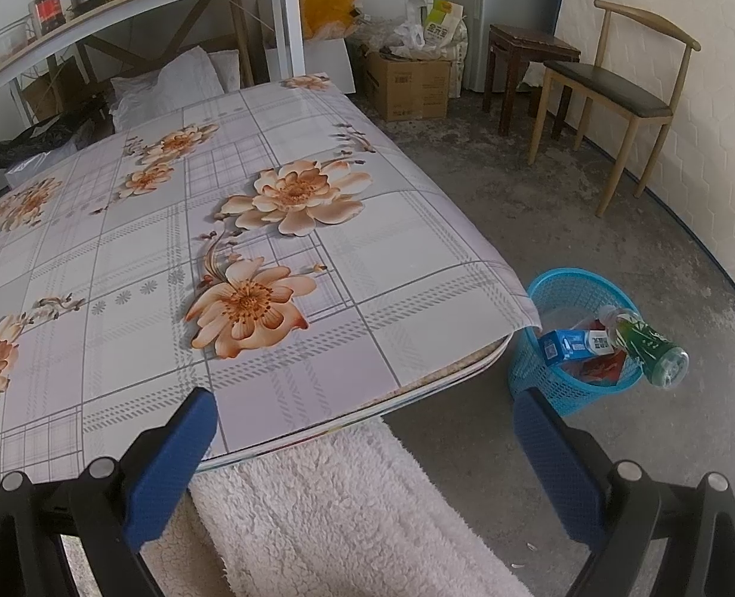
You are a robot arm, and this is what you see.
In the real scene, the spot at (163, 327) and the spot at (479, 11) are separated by 182 cm, point to point.
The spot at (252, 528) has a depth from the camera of 16 cm.
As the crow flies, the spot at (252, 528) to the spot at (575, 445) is 17 cm.
